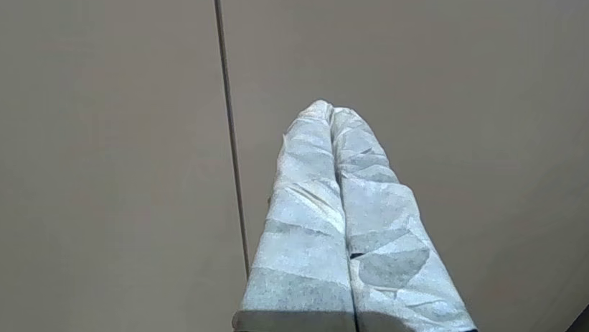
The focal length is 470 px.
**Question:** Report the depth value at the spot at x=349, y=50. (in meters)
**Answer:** 0.440

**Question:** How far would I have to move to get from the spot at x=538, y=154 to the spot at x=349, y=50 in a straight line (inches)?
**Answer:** 11.3

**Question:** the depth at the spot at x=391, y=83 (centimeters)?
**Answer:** 47.0

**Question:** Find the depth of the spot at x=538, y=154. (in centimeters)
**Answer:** 56.5

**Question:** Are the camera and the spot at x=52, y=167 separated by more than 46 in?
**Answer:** no

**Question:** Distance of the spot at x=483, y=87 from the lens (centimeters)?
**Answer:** 48.8

